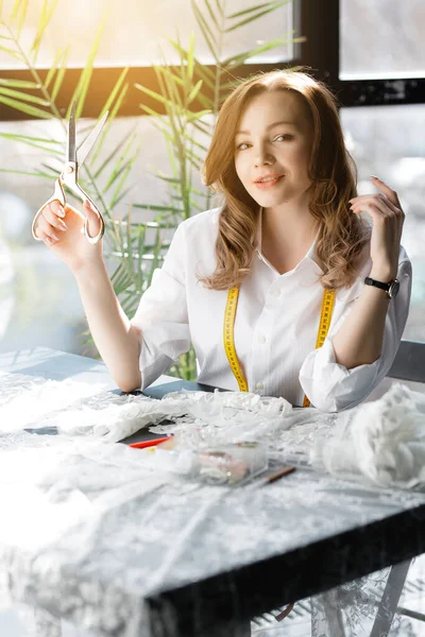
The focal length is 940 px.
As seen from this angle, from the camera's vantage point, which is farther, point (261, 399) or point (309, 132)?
point (309, 132)

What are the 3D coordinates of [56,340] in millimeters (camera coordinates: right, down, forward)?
(-569, 80, 3438)

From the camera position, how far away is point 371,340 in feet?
5.81

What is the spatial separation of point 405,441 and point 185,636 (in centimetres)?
40

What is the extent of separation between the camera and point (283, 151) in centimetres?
189

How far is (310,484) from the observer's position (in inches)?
45.8

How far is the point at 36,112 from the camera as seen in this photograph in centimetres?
300

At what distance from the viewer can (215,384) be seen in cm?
203

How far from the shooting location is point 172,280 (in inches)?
83.0

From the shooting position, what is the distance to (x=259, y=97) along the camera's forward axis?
1933 mm

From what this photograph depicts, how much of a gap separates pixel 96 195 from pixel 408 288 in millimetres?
1658

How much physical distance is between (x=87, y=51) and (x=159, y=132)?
1.25 feet

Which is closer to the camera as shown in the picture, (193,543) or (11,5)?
(193,543)

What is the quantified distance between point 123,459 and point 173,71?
2.39 m

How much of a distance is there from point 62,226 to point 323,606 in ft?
3.27

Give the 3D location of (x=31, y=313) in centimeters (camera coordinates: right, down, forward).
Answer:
(-65, -2, 336)

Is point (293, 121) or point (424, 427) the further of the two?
point (293, 121)

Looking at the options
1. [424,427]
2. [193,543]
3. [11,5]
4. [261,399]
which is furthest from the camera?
[11,5]

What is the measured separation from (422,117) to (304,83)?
6.37 feet

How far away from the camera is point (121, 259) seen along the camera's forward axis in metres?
3.13

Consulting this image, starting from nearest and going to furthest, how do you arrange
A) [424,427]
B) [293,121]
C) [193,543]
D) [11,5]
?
1. [193,543]
2. [424,427]
3. [293,121]
4. [11,5]

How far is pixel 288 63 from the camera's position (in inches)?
142

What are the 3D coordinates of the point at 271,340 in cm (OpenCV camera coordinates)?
(12, 4, 193)
